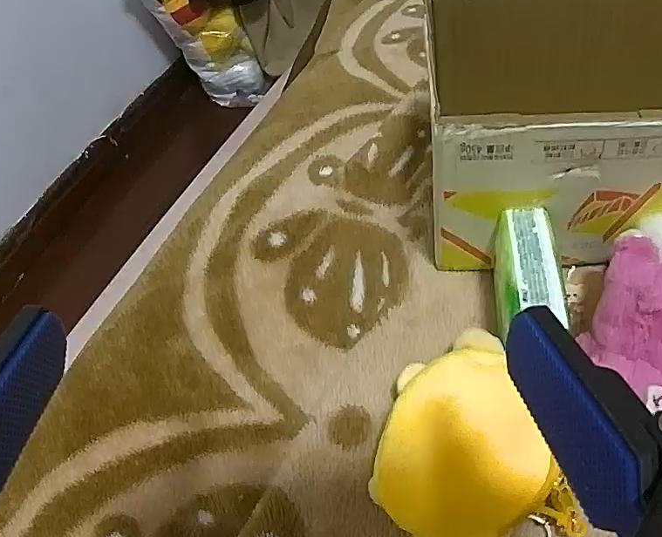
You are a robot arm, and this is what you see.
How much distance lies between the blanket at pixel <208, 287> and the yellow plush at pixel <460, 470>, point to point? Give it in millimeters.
208 mm

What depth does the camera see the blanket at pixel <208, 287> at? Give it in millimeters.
345 mm

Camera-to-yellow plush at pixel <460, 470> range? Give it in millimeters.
196 mm

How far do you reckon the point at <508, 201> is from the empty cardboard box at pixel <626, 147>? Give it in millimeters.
67 mm

